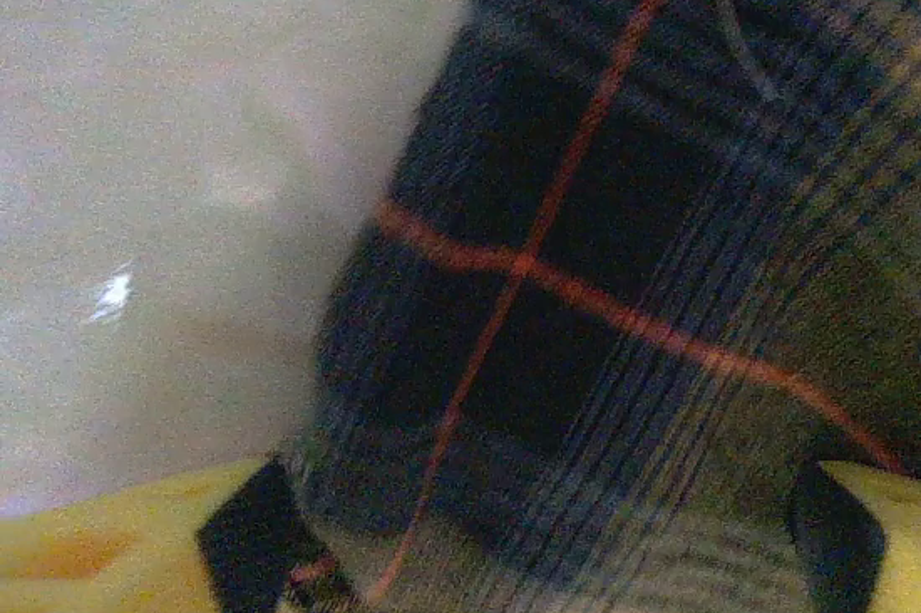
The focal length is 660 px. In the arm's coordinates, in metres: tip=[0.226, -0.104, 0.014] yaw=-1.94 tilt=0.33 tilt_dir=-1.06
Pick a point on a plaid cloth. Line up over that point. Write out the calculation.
Plaid cloth: pixel (697, 245)
Where the gripper would land: (543, 451)
Error right in the image ~ 0.019 m
Error up in the image ~ 0.032 m
Image right, in the arm's axes = (cos(yaw), sin(yaw)) = (cos(-1.94), sin(-1.94)) = (-0.361, -0.933)
Image up, in the arm's axes = (-sin(yaw), cos(yaw)) = (0.933, -0.361)
Move = error right * image right + error up * image up = 0.019 * (-0.361, -0.933) + 0.032 * (0.933, -0.361) = (0.023, -0.029) m
Target = tip + move = (0.226, -0.104) + (0.023, -0.029) = (0.249, -0.133) m
Length of the move = sqrt(0.023**2 + (-0.029)**2) = 0.037 m
Already lined up (within 0.02 m)? 0.037 >= 0.02, so no
